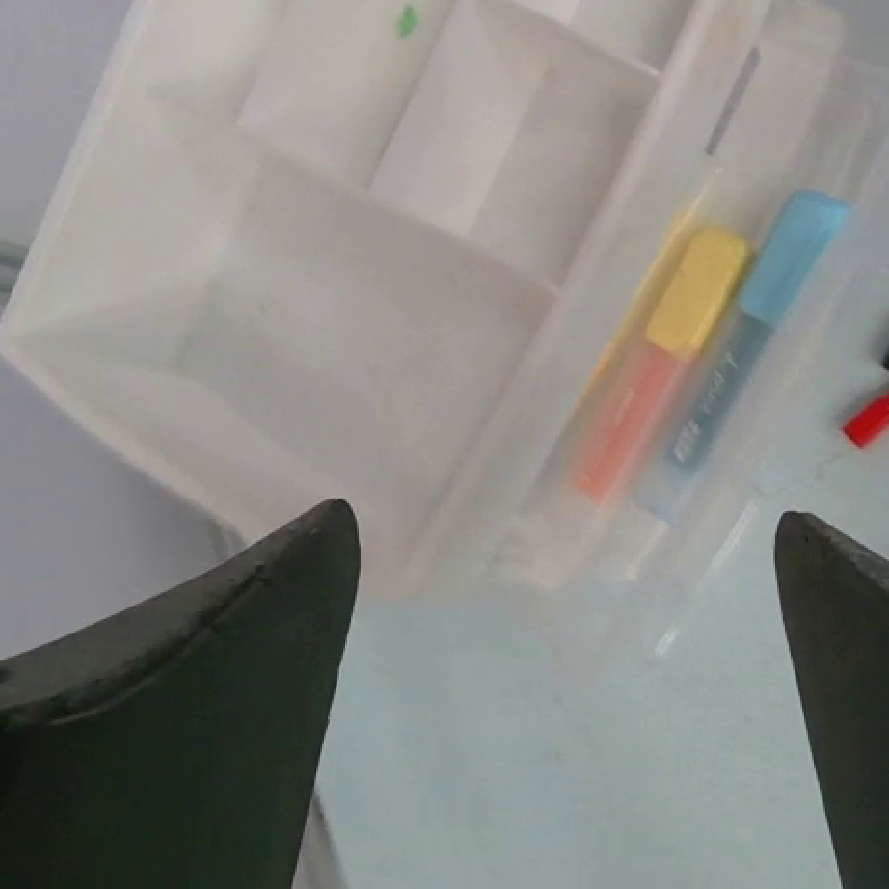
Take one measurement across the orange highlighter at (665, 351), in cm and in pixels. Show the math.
Physical size ≈ 10.3 cm
Edge pixels: (589, 496), (728, 234)
Apparent size = sqrt((728 - 589)^2 + (496 - 234)^2) = 297 px
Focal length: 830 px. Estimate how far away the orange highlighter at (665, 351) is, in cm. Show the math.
Depth = focal length * physical size / apparent size = 830 * 10.3 / 297 = 28.8 cm
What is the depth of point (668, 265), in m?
0.28
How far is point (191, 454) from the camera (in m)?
0.24
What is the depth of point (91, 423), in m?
0.24
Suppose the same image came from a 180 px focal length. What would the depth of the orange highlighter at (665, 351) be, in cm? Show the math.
Depth = focal length * physical size / apparent size = 180 * 10.3 / 297 = 6.2 cm
